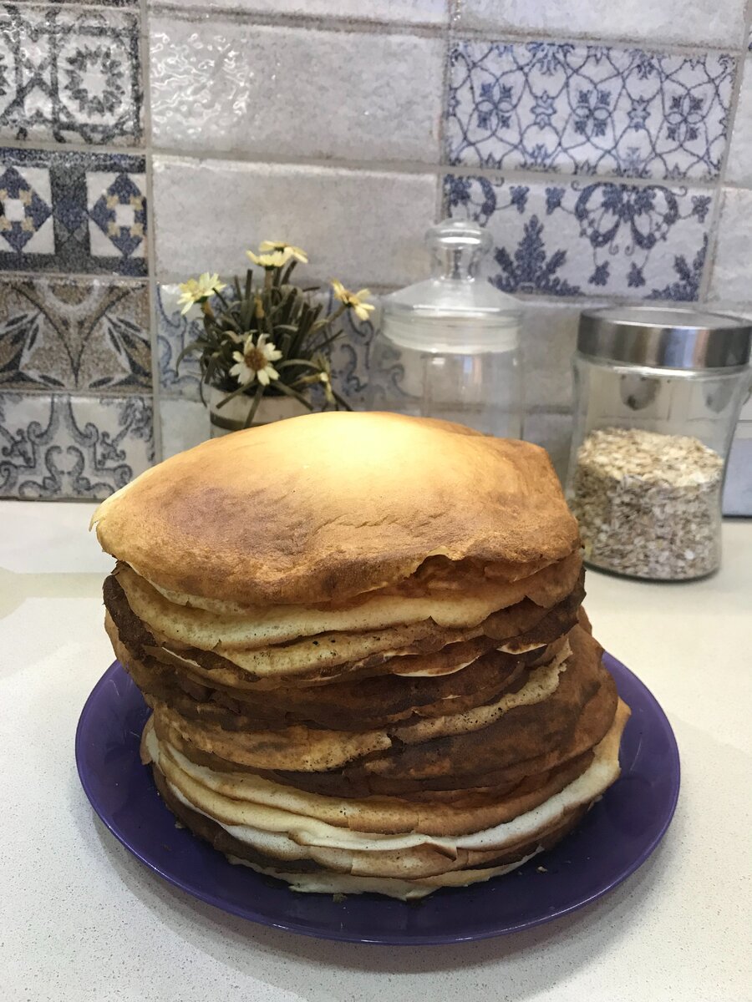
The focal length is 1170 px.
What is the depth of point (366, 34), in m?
0.76
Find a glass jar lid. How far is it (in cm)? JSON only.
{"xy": [453, 299], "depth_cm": 75.5}
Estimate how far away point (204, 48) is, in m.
0.76
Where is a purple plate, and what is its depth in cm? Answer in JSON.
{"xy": [377, 915], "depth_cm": 46.5}
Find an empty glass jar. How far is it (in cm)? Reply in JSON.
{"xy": [450, 341], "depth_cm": 75.1}
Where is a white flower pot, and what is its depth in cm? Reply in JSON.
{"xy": [241, 407], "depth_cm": 73.6}
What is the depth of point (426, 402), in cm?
77.4
